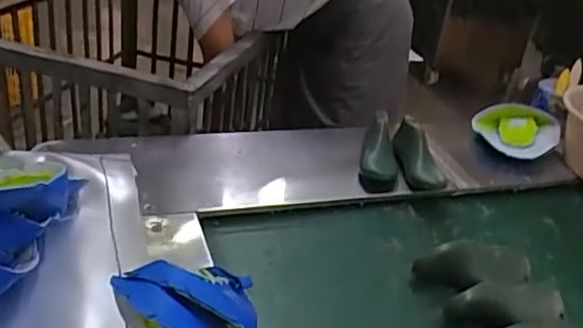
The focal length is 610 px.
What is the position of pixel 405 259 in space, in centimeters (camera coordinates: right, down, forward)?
(18.0, 15.1, 96.2)

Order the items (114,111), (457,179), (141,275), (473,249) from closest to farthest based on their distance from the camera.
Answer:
(141,275)
(473,249)
(457,179)
(114,111)

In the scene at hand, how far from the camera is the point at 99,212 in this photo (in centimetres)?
90.0

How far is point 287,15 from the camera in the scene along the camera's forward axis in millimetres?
1573

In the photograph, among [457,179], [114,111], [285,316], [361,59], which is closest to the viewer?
[285,316]

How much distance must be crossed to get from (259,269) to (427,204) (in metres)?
0.381

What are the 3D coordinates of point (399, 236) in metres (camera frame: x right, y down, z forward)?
(0.181, 0.122, 1.020)

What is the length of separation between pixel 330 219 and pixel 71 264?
415 mm

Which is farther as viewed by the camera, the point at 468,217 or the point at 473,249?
the point at 468,217

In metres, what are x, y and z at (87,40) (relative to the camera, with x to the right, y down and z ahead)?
(-0.700, -0.423, 2.087)

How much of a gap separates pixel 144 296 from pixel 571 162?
3.250 ft

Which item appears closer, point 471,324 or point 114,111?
point 471,324

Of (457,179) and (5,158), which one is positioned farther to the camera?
(457,179)

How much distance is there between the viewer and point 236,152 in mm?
1107

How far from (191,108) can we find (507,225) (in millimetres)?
628

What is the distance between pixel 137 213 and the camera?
911 millimetres

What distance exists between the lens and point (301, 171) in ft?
3.539

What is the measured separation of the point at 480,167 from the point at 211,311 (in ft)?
2.561

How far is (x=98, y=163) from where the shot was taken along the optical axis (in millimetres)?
995

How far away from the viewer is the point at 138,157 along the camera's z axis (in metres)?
1.058

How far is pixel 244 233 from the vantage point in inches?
37.45

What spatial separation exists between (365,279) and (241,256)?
0.185 metres

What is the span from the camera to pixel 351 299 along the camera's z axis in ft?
2.773
